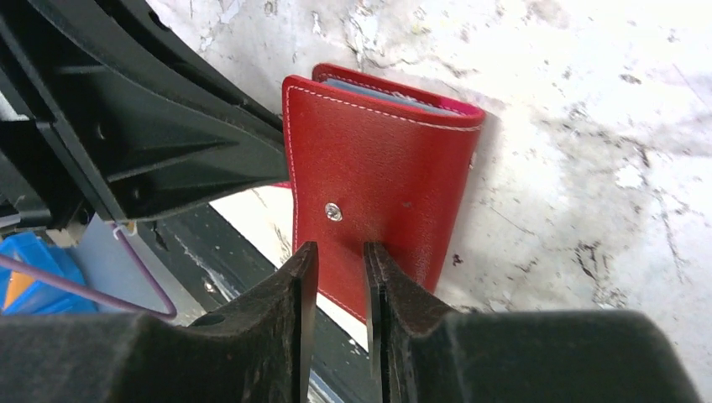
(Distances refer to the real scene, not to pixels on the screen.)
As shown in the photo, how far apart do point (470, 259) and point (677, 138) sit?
75 millimetres

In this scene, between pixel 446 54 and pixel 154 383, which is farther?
pixel 446 54

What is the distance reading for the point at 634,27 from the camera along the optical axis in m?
0.090

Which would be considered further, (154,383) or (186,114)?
(186,114)

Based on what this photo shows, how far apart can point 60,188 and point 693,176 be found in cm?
19.5

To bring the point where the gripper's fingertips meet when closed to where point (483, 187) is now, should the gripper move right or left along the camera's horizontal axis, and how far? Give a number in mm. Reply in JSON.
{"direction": "right", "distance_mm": 51}

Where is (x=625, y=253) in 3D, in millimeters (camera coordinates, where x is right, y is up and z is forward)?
(81, -15, 109)

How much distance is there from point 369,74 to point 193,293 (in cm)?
29.0

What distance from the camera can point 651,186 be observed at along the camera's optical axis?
99mm

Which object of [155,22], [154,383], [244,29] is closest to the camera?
[154,383]

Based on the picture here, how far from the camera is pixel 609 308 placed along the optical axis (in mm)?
117

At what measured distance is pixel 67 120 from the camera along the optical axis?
0.112 meters

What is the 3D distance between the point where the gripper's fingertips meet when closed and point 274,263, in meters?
0.103

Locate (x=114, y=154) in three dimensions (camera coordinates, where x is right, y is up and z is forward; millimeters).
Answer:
(-91, 18, 134)

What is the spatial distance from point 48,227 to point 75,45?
0.204 feet

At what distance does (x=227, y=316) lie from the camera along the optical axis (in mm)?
75

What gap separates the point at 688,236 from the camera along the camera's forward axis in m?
0.098

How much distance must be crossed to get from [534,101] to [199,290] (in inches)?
12.47

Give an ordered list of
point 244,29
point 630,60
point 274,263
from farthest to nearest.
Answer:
point 274,263 → point 244,29 → point 630,60

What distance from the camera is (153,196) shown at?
0.151m

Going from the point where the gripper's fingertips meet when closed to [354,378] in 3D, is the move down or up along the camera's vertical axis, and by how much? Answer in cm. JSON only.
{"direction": "down", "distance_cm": 9.1}

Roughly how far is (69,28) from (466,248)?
14.5 centimetres

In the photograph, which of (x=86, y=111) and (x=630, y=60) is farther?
(x=86, y=111)

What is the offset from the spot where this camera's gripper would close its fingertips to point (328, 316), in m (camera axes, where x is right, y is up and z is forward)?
(-0.011, -0.050, 0.072)

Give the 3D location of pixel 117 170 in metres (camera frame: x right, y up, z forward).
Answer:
(-0.089, 0.012, 0.133)

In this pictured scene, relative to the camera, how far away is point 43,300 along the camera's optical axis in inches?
24.55

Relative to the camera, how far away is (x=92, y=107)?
123 mm
